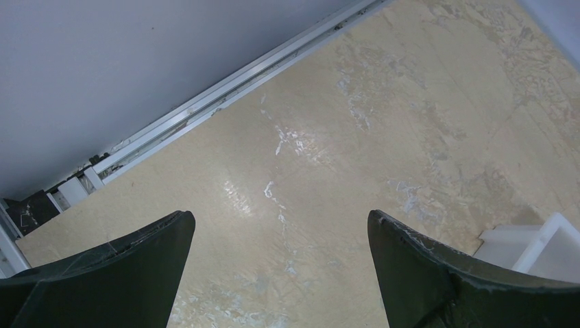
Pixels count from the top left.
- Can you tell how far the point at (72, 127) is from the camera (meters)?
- Roughly 0.288 meters from the viewpoint.
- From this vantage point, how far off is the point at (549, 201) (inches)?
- I'd say 14.8 inches.
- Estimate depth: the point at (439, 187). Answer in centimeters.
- 35.9 centimeters.
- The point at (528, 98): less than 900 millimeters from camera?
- Yes.
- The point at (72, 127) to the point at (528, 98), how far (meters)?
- Just about 0.562 meters.
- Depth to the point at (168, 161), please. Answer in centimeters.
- 32.4 centimeters.
